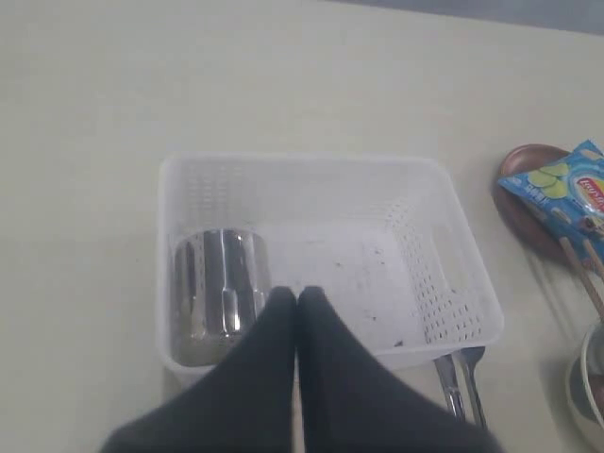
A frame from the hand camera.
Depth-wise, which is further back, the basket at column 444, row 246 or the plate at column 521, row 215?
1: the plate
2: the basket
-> 1
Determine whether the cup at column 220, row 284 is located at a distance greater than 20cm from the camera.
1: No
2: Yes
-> 2
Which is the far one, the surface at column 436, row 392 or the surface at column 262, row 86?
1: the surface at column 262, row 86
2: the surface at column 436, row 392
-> 1
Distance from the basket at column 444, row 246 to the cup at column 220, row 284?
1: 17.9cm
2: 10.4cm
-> 1
